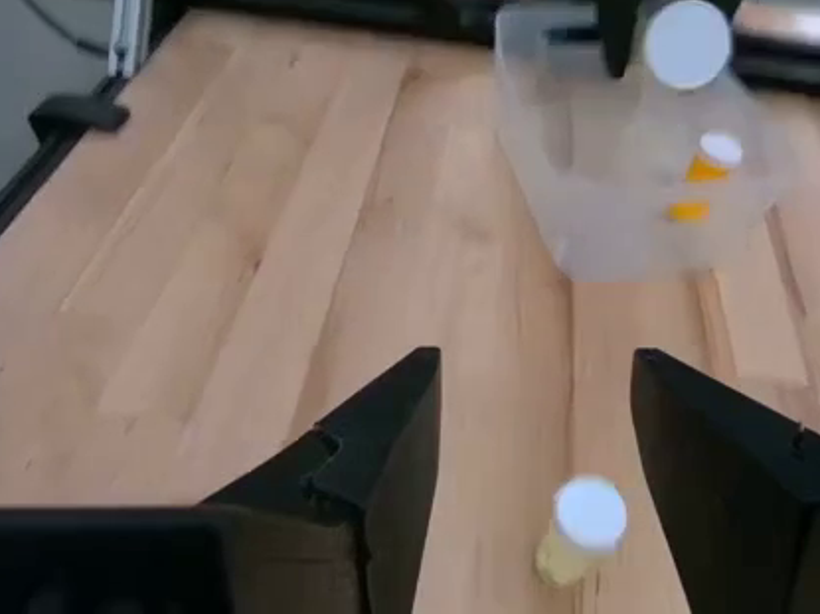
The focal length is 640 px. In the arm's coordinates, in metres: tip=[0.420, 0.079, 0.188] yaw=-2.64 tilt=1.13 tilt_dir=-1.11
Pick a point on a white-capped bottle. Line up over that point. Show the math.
White-capped bottle: pixel (585, 526)
Spot straight below the gripper: below the picture
Gap right in the picture: about 0.041 m
Gap up in the picture: about 0.030 m
Picture right, in the arm's axes = (cos(yaw), sin(yaw)) = (cos(-2.64), sin(-2.64)) = (-0.877, -0.481)
Picture up, in the arm's axes = (-sin(yaw), cos(yaw)) = (0.481, -0.877)
Move = gap right * picture right + gap up * picture up = 0.041 * (-0.877, -0.481) + 0.030 * (0.481, -0.877) = (-0.022, -0.046) m
Target = tip + move = (0.420, 0.079) + (-0.022, -0.046) = (0.398, 0.033) m
Distance to move = sqrt((-0.022)^2 + (-0.046)^2) = 0.051 m
Lined up already (within 0.02 m)? 0.051 >= 0.02, so no
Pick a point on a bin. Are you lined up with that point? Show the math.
Bin: pixel (649, 200)
Spot straight below the gripper: below the picture
Gap right in the picture: about 0.088 m
Gap up in the picture: about 0.197 m
Picture right, in the arm's axes = (cos(yaw), sin(yaw)) = (cos(-2.64), sin(-2.64)) = (-0.877, -0.481)
Picture up, in the arm's axes = (-sin(yaw), cos(yaw)) = (0.481, -0.877)
Move = gap right * picture right + gap up * picture up = 0.088 * (-0.877, -0.481) + 0.197 * (0.481, -0.877) = (0.018, -0.215) m
Target = tip + move = (0.420, 0.079) + (0.018, -0.215) = (0.438, -0.136) m
Distance to move = sqrt(0.018^2 + (-0.215)^2) = 0.216 m
Lined up (within 0.02 m)? 0.216 >= 0.02, so no
